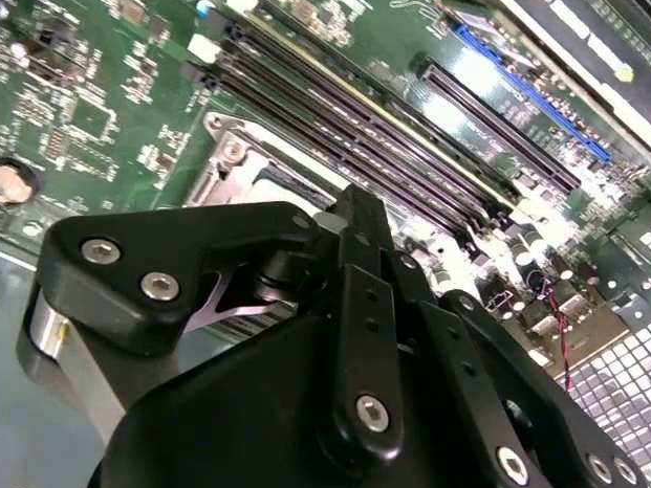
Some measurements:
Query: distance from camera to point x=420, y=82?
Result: 16.8 cm
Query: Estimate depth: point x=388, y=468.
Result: 6.6 cm
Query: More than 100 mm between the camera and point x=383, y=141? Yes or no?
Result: yes
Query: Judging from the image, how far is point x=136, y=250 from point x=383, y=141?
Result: 12.7 cm
